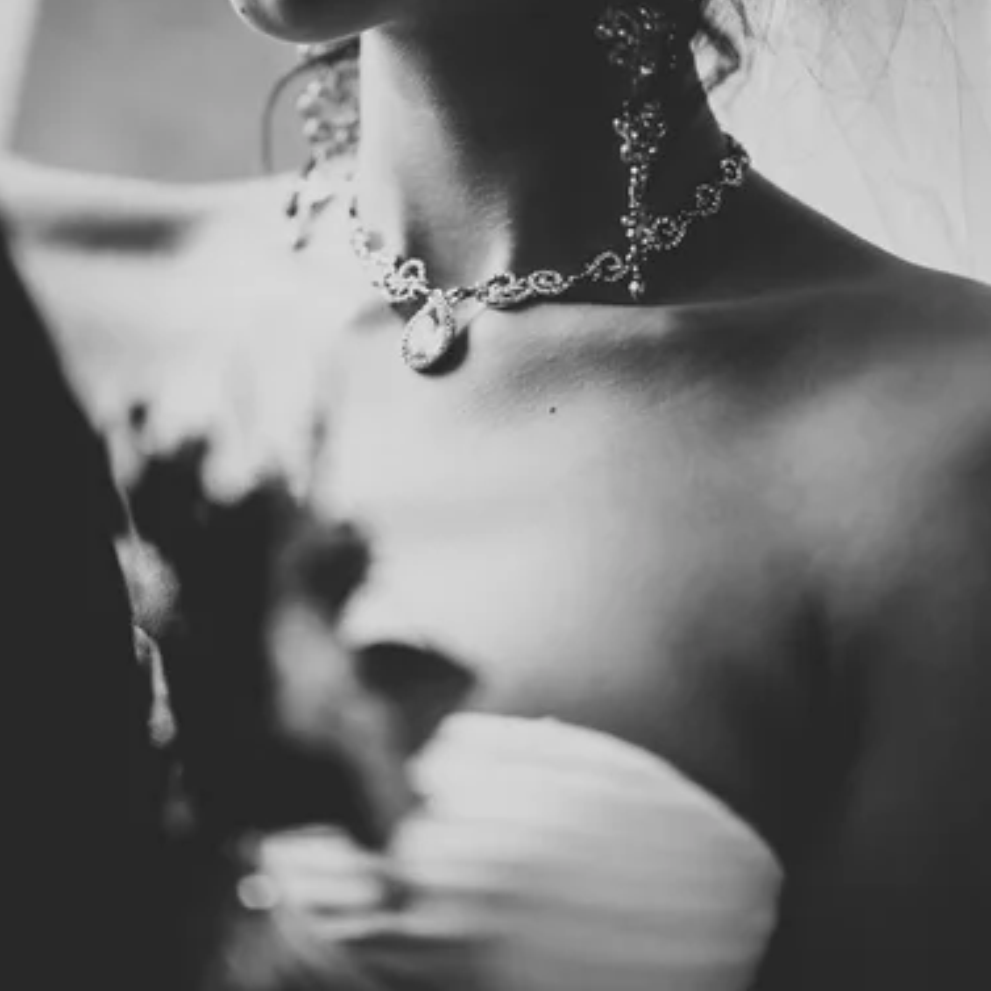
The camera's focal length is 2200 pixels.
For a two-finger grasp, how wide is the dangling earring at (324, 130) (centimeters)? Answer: 2.1
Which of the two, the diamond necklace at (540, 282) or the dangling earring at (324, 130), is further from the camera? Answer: dangling earring
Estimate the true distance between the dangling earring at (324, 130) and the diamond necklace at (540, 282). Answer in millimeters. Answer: 143
